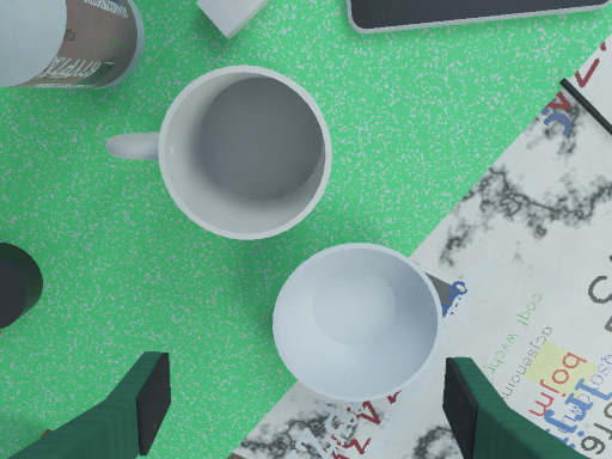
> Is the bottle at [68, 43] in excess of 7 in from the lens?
Yes.
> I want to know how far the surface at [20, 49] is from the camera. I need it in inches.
8.2
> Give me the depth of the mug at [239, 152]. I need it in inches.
13.6
